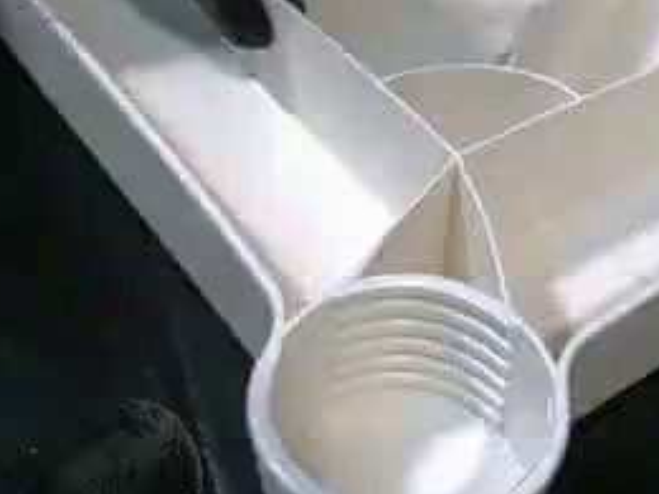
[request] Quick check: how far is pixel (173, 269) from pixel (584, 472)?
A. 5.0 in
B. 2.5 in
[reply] A
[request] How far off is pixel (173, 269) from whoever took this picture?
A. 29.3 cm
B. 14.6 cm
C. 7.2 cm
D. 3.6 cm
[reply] A
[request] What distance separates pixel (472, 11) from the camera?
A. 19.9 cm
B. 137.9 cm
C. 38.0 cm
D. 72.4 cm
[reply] C
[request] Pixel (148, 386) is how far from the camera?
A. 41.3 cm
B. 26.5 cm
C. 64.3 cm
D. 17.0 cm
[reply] B
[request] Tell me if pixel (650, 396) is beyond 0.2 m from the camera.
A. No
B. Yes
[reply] B
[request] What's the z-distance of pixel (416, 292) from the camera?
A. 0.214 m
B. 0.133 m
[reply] A
